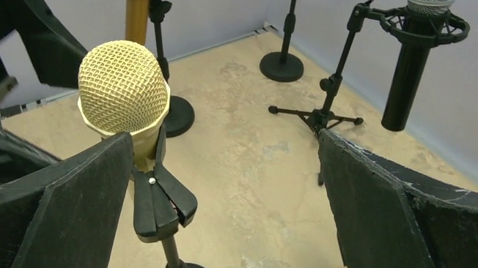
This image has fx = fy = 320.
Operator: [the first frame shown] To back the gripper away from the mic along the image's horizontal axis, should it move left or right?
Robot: Right.
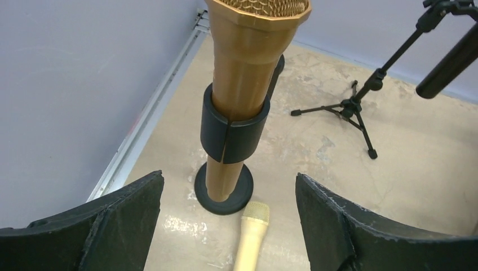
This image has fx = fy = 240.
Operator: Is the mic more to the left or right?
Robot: Right.
